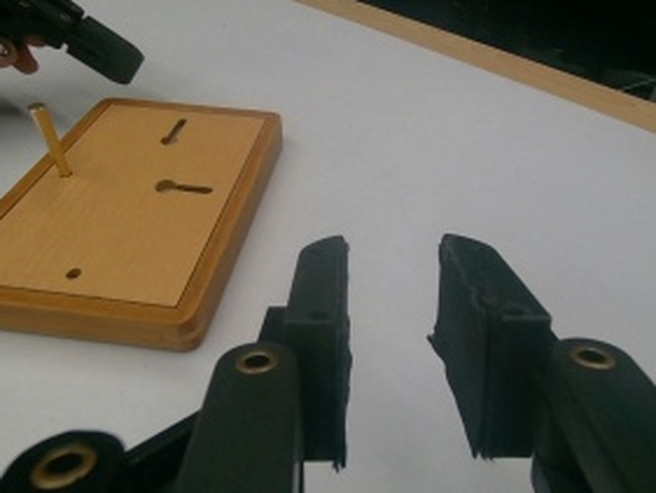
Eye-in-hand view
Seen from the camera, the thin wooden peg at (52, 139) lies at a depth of 25.9 cm.
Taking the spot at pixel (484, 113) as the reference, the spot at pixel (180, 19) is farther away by 12.1 cm.
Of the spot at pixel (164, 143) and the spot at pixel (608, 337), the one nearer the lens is the spot at pixel (608, 337).
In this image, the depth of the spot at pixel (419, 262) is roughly 26.0 cm.
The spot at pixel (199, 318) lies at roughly 21.5 cm from the camera.
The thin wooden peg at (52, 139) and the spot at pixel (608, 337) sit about 28.4 cm from each other.
